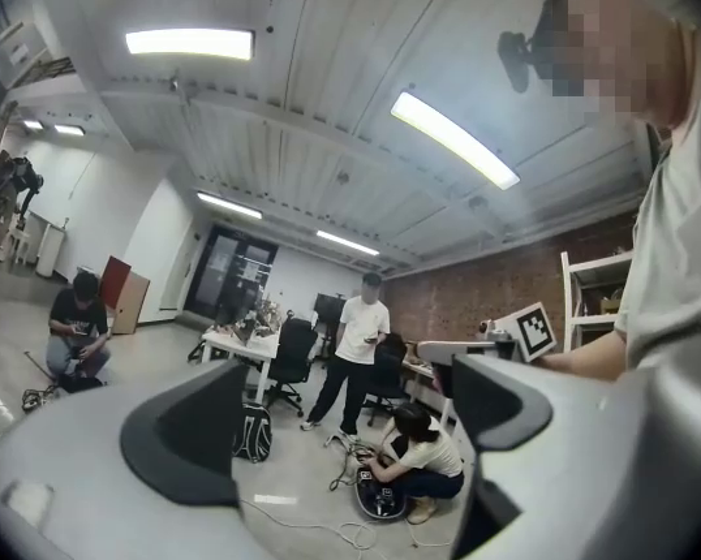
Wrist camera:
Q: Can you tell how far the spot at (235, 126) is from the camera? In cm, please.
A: 171.1 cm or so.
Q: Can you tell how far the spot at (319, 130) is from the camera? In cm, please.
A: 156.8 cm or so.
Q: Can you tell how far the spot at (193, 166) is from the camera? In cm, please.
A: 249.3 cm or so.
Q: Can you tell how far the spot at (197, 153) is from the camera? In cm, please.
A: 216.5 cm or so.
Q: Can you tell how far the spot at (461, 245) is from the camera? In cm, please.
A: 328.3 cm or so.
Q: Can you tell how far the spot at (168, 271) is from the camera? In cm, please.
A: 306.0 cm or so.
